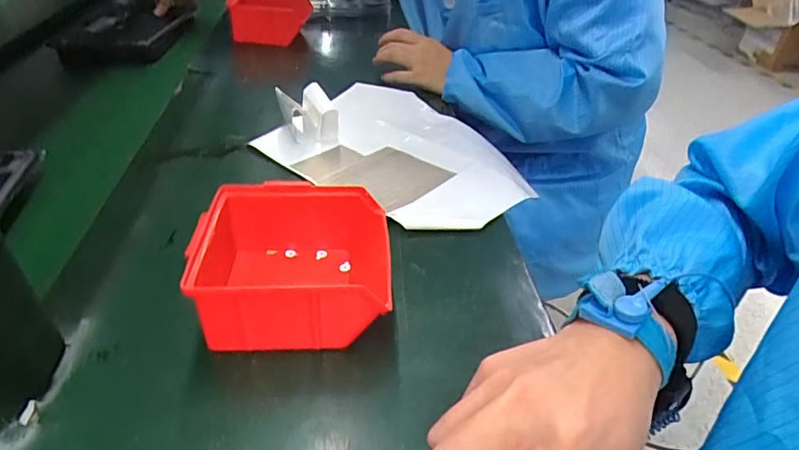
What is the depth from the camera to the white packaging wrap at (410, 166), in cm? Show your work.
Opposite edges: (307, 85), (534, 197)
Real size across the view ~ 28.4 cm
Size in pixels = sqrt((534 - 307)**2 + (197 - 85)**2) = 253 px
Focal length ~ 500 px
Depth = focal length * real size / size in pixels = 500 * 28.4 / 253 = 56.1 cm
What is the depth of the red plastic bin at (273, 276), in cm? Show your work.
Opposite edges: (179, 282), (391, 282)
Real size across the view ~ 15.8 cm
Size in pixels = 391 - 179 = 212 px
Depth = focal length * real size / size in pixels = 500 * 15.8 / 212 = 37.3 cm
